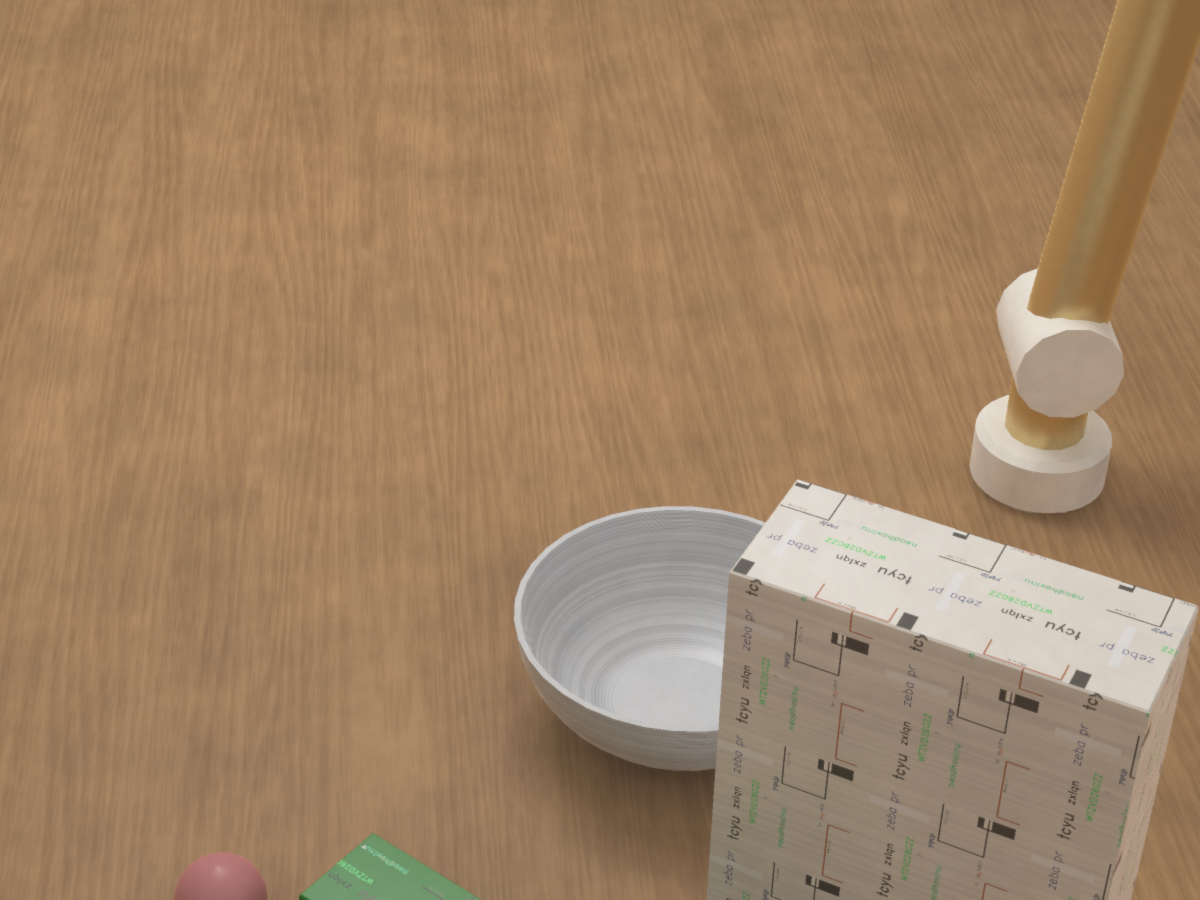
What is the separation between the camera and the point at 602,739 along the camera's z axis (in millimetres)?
1043

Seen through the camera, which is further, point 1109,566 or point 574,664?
point 1109,566

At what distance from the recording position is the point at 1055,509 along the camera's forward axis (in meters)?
1.241

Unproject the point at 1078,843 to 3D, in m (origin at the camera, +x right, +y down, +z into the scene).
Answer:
(0.177, 0.146, 0.849)

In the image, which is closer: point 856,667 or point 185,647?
point 856,667

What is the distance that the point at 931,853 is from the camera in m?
0.888

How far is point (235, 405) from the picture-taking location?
1314mm

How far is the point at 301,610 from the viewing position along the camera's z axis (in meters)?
1.173

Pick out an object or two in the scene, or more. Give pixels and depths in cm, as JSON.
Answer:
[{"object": "bowl", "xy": [635, 630], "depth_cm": 115.0}]

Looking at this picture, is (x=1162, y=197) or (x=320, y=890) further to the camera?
(x=1162, y=197)

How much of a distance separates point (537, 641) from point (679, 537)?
97 mm

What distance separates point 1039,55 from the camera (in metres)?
1.683

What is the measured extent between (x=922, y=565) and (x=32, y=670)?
48.9 cm

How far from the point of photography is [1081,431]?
4.068 feet

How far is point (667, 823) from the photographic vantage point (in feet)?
3.472

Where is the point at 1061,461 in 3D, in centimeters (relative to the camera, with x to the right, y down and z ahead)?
(24.7, 0.6, 122.8)

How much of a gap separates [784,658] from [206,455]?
19.90 inches

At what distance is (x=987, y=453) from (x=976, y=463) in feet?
0.053
